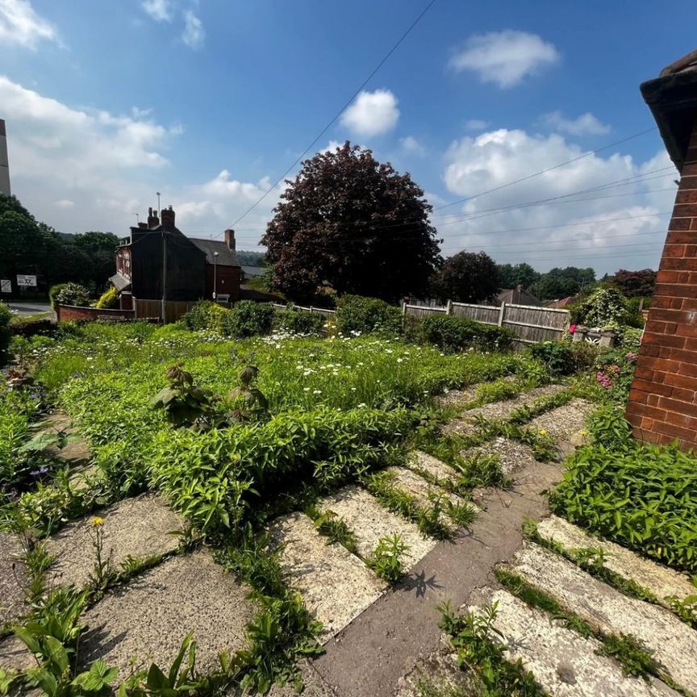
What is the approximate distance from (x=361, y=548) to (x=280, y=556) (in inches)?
19.4

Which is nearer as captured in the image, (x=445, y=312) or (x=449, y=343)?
(x=449, y=343)

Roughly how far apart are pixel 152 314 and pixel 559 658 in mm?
26217

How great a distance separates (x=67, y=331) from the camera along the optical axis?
13.1 meters

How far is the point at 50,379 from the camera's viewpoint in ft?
19.9

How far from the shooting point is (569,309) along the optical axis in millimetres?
12906

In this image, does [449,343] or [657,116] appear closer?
[657,116]

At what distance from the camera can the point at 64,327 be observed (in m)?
13.7

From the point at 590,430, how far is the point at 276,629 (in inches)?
107

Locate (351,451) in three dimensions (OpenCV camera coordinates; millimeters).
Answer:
(25, 910, 3145)

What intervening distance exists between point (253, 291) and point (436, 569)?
3437 cm

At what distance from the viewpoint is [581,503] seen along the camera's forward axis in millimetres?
2430

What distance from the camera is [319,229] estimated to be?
68.6 feet

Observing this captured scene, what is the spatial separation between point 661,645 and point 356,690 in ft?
4.63

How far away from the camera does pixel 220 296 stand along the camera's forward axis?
30.8 meters

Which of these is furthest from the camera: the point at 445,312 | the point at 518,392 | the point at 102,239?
the point at 102,239

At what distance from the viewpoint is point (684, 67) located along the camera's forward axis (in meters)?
2.13

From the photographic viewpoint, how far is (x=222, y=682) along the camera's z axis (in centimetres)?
141

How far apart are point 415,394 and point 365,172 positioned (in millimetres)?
20198

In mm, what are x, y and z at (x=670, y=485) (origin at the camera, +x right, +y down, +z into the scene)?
(1923, 816, 2121)

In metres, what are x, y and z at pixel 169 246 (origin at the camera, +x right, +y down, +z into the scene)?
(-14.10, -8.01, 27.92)

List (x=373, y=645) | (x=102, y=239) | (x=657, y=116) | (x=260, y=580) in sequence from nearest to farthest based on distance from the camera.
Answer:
(x=373, y=645)
(x=260, y=580)
(x=657, y=116)
(x=102, y=239)

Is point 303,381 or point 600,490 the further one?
point 303,381
